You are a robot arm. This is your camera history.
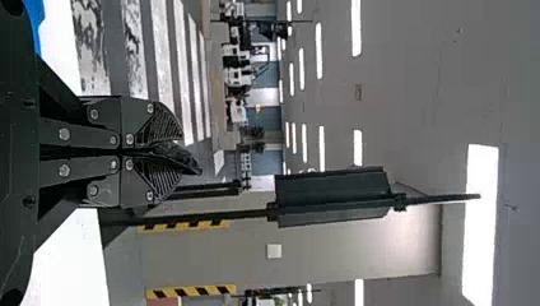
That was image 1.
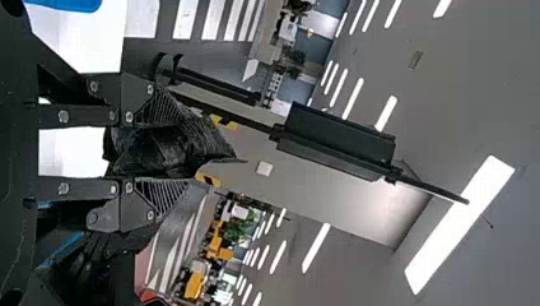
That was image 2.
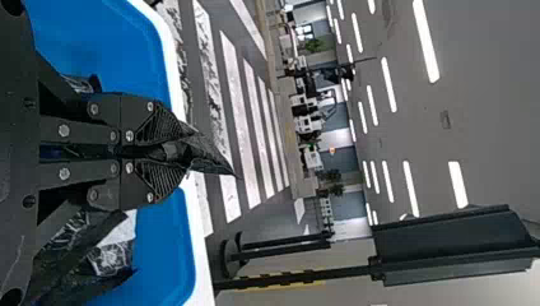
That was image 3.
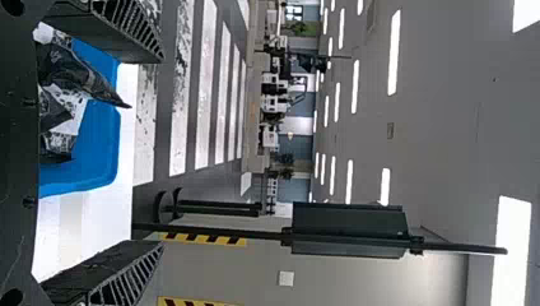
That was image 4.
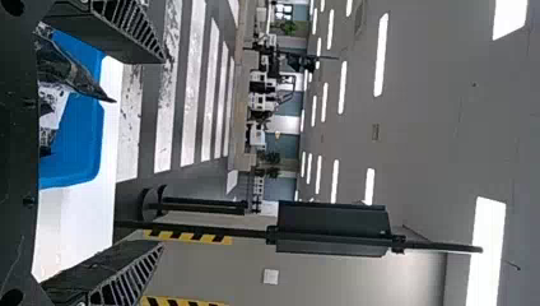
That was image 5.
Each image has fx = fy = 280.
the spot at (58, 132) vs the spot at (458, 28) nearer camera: spot at (58, 132)
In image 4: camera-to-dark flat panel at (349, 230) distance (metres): 1.67
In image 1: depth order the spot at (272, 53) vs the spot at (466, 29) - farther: spot at (272, 53)
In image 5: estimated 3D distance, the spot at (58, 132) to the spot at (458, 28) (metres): 3.02
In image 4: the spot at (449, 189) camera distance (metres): 2.60
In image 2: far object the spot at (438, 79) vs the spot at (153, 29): spot at (438, 79)
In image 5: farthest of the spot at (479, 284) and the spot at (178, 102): spot at (178, 102)
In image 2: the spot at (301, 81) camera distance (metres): 11.09
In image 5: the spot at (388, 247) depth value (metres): 1.62
